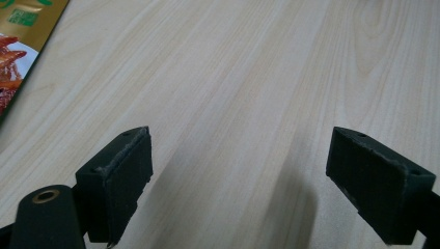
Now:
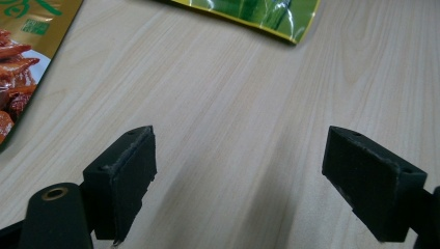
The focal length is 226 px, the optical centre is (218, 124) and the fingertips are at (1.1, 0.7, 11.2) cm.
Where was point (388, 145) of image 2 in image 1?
[408, 142]
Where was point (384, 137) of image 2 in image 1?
[403, 133]
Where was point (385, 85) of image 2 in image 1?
[403, 75]
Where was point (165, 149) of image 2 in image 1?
[160, 148]
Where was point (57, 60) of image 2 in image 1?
[45, 53]
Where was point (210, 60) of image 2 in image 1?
[210, 50]
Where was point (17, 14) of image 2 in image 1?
[3, 3]
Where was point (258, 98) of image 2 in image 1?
[262, 91]
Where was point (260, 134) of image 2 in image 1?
[265, 130]
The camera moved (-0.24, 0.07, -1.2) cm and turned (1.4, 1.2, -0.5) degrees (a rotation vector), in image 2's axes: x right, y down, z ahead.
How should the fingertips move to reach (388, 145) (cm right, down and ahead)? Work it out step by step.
Same point in image 1: (408, 142)
Lens distortion: small
Corrected for the turn = (408, 142) rotated by (-1.4, -1.2, 0.5) degrees = (400, 149)
Shift in x = 400 − 388 = 12 px
Pixels from centre = 400 − 218 = 182 px
Depth = (focal length × move right − pixels from centre × move ahead) / shift = (226 × (-0.24) − 182 × (-1.2)) / 12 = (-54.24 − (-218.4)) / 12 = 164.16 / 12 = 13.7 cm
Right of the camera = (x − centre x) × depth / focal length = (388 − 218) × 13.7 / 226 = 10.3 cm
Down from the camera = (y − centre y) × depth / focal length = (145 − 124) × 13.7 / 226 = 1.3 cm
From the fingertips = (right, down, depth) − fingertips = (10.3, 1.3, 13.7) − (1.1, 0.7, 11.2) = (9.2, 0.6, 2.5) cm
Between the fingers? no
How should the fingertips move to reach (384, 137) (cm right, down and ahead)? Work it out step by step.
Same point in image 1: (403, 133)
Lens distortion: small
Corrected for the turn = (403, 133) rotated by (-1.4, -1.2, 0.5) degrees = (395, 140)
Shift in x = 395 − 384 = 11 px
Pixels from centre = 395 − 218 = 177 px
Depth = (focal length × move right − pixels from centre × move ahead) / shift = (226 × (-0.24) − 177 × (-1.2)) / 11 = (-54.24 − (-212.4)) / 11 = 158.16 / 11 = 14.4 cm
Right of the camera = (x − centre x) × depth / focal length = (384 − 218) × 14.4 / 226 = 10.6 cm
Down from the camera = (y − centre y) × depth / focal length = (137 − 124) × 14.4 / 226 = 0.8 cm
From the fingertips = (right, down, depth) − fingertips = (10.6, 0.8, 14.4) − (1.1, 0.7, 11.2) = (9.5, 0.1, 3.2) cm
Between the fingers? no
